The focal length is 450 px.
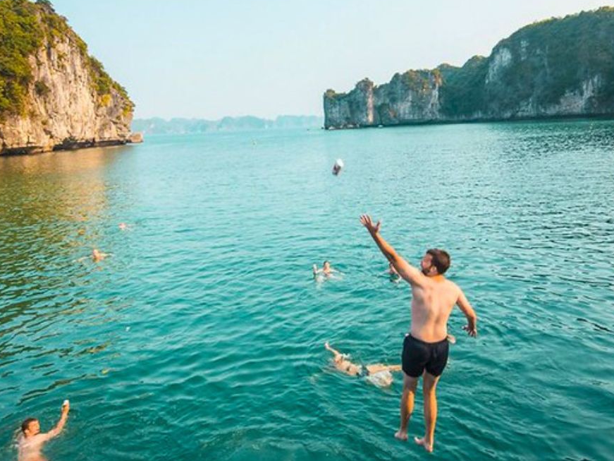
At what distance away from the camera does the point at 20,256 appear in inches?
952

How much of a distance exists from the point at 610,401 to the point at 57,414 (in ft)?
40.1

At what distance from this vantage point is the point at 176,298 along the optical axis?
57.9 ft

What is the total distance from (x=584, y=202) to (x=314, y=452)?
28826 millimetres

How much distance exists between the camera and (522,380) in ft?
34.0

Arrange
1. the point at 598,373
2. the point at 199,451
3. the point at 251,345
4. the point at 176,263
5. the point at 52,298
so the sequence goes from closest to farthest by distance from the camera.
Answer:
the point at 199,451
the point at 598,373
the point at 251,345
the point at 52,298
the point at 176,263

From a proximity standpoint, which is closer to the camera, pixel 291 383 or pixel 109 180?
pixel 291 383

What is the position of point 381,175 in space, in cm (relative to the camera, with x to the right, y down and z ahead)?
(910, -672, 5428)

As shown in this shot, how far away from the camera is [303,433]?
9.10 metres

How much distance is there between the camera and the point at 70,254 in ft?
80.1

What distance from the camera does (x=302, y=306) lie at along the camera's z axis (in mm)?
16172

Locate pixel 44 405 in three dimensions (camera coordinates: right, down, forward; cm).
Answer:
(-611, 409, 1082)

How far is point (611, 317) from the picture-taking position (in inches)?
522

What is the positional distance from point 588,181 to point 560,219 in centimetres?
1503

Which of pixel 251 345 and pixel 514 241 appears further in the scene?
pixel 514 241

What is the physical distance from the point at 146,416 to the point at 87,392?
2.17m

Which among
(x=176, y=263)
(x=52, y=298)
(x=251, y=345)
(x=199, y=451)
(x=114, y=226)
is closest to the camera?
(x=199, y=451)

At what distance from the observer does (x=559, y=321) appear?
13.3 metres

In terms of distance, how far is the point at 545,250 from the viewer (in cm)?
2045

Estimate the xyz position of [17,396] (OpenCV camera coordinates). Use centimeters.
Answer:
(-704, 403, 1130)

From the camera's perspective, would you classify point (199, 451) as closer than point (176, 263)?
Yes

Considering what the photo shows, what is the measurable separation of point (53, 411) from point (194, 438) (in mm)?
3777

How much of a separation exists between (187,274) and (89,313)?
15.9ft
